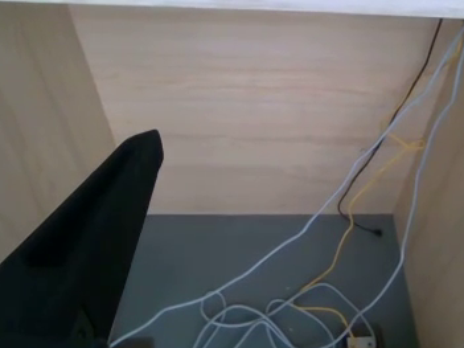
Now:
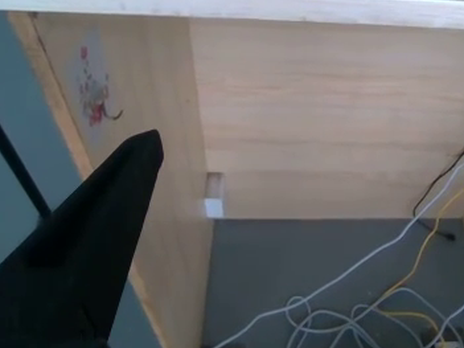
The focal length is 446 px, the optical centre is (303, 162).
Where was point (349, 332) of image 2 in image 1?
[261, 327]
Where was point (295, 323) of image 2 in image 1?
[207, 317]
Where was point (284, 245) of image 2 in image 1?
[208, 239]
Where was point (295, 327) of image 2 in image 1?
[207, 321]
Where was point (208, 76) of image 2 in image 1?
[101, 69]
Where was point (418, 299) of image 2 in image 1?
[336, 294]
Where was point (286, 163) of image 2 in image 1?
[200, 157]
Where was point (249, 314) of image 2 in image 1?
[163, 306]
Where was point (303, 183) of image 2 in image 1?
[221, 177]
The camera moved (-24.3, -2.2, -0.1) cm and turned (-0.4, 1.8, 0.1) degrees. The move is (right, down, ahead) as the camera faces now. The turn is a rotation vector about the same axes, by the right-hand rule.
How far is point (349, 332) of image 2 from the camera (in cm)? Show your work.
Match in image 1: (261, 327)
Lens distortion: small
With the camera's turn undone = (261, 327) rotated by (0.4, -1.8, -0.1) degrees = (247, 324)
Parallax in x = 247 - 349 = -102 px
Pixels from centre = 247 - 303 = -56 px
Depth = (focal length * move right - pixels from centre * move ahead) / parallax = (446 * (-24.3) - (-56) * (-0.1)) / (-102) = (-10837.8 - 5.6) / (-102) = -10843.4 / (-102) = 106.3 cm
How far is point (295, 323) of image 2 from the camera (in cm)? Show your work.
Match in image 1: (207, 317)
Lens distortion: small
With the camera's turn undone = (207, 317) rotated by (0.4, -1.8, -0.1) degrees = (193, 315)
Parallax in x = 193 - 295 = -102 px
Pixels from centre = 193 - 303 = -110 px
Depth = (focal length * move right - pixels from centre * move ahead) / parallax = (446 * (-24.3) - (-110) * (-0.1)) / (-102) = (-10837.8 - 11) / (-102) = -10848.8 / (-102) = 106.4 cm
